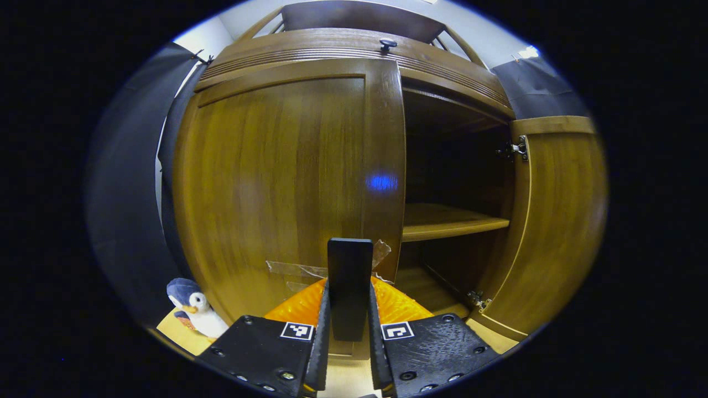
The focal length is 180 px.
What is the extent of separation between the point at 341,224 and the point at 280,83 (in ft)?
0.58

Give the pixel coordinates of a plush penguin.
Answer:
(194, 307)

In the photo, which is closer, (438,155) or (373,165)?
(373,165)

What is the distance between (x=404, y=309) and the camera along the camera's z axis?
82mm

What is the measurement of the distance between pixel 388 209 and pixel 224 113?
0.704ft

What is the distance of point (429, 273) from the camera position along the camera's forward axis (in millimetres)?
502

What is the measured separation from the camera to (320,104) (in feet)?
0.46

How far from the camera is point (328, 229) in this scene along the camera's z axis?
6.19 inches

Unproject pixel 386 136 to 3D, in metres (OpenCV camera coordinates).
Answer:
(0.030, -0.063, 0.139)

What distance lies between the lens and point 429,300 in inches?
14.23

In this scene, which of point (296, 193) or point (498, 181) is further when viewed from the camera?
point (498, 181)

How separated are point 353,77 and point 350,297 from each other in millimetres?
221

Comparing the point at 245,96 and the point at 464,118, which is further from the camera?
the point at 464,118

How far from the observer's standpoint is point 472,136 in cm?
33.5

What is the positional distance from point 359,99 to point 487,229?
0.28 meters

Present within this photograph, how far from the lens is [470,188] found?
0.36 metres

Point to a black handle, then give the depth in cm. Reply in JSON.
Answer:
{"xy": [349, 287], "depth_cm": 11.7}

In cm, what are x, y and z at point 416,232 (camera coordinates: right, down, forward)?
(7.8, 4.3, 20.0)

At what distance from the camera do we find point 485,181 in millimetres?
307
